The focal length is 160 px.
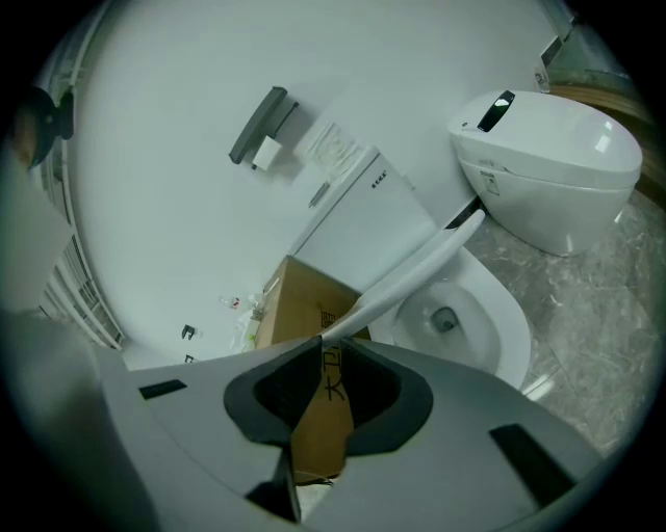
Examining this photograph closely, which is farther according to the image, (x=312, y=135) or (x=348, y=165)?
(x=312, y=135)

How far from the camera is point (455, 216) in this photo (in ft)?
2.315

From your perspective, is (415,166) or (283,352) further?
(415,166)

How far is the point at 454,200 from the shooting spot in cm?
65.1

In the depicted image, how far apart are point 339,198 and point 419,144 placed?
0.492 m

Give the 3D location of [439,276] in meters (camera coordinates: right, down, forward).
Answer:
(0.260, 0.033, 0.342)

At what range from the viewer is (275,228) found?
2.214ft

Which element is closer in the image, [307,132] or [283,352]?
[283,352]

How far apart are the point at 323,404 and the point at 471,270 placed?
526 millimetres

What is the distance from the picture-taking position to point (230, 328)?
113.0cm

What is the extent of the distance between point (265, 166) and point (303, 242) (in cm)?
31.5

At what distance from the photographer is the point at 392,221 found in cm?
39.8

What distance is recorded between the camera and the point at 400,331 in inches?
14.59

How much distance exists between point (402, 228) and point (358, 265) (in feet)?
0.558

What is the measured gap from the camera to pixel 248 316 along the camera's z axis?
0.659m

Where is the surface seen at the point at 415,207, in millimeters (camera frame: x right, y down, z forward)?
(218, -150, 377)

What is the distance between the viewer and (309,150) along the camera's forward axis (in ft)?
1.011
